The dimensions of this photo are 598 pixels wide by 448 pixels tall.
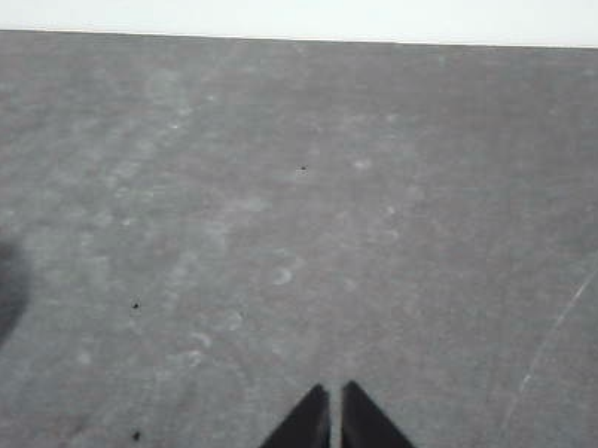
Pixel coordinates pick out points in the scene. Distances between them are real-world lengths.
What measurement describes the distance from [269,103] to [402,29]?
0.202 metres

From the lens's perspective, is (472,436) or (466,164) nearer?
(472,436)

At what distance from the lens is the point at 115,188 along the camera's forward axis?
444 mm

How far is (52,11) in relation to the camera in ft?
2.401

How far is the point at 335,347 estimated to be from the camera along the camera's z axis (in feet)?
1.006

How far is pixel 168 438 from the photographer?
0.867 ft

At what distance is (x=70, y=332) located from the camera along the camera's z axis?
32.1cm

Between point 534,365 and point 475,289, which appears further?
point 475,289

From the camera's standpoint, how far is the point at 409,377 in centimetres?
28.9

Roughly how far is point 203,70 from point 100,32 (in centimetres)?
17.0

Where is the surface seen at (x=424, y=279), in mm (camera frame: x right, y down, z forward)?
(66, 29, 350)

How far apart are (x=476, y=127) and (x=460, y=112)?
0.096 feet

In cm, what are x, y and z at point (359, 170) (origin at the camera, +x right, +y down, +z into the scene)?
(4.1, -3.7, 45.8)

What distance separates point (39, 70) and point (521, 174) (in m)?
0.450

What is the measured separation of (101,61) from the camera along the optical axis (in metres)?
0.660

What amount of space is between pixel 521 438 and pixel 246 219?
0.684 ft

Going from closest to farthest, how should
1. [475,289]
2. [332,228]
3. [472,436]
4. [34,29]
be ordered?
[472,436]
[475,289]
[332,228]
[34,29]

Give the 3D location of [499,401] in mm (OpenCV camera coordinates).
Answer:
(84, 74, 276)

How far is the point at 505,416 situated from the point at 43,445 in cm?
18.3

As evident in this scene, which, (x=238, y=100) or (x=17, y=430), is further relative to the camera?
(x=238, y=100)

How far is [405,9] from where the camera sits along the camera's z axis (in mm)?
673

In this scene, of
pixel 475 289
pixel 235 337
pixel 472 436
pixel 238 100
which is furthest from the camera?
pixel 238 100

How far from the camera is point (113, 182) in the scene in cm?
45.2
